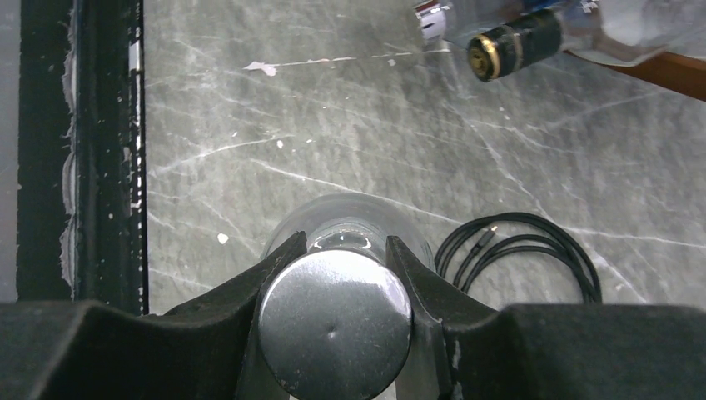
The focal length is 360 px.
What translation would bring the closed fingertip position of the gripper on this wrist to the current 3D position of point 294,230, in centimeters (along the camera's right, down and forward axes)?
(-5.3, 1.0, 17.4)

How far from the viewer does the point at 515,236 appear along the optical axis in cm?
34.6

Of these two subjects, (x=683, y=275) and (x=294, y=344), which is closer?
(x=294, y=344)

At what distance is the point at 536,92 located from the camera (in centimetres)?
37.2

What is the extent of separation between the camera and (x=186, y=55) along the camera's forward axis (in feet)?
1.220

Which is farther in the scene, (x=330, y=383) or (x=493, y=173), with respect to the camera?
(x=493, y=173)

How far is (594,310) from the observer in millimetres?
33

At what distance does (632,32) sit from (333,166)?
9.84 inches

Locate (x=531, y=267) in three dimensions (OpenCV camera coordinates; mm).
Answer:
(166, 66, 347)

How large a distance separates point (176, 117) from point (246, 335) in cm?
34.9

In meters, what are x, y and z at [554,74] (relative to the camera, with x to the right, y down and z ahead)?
(0.204, -0.129, 0.375)

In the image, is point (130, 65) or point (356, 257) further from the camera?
point (130, 65)

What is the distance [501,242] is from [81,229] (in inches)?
15.87

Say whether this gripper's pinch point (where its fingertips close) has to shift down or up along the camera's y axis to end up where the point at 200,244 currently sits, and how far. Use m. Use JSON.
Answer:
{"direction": "down", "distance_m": 0.026}

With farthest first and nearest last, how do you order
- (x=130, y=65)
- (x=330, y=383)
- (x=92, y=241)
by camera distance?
(x=130, y=65)
(x=92, y=241)
(x=330, y=383)

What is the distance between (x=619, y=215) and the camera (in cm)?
35.5

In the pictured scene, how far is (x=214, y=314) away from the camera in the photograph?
0.227 ft

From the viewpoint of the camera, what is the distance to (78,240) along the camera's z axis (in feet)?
1.120

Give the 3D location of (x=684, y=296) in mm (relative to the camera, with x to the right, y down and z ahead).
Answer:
(314, 95, 345)

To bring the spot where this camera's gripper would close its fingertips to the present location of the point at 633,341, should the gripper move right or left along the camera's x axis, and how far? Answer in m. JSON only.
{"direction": "right", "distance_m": 0.030}

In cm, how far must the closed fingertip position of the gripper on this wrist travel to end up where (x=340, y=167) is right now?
21.4

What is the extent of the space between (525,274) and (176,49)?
1.374 feet

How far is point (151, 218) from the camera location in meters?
0.348

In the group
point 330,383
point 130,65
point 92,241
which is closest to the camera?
point 330,383

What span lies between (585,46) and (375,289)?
0.240m

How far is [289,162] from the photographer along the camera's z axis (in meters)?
0.357

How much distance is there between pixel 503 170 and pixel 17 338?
373 millimetres
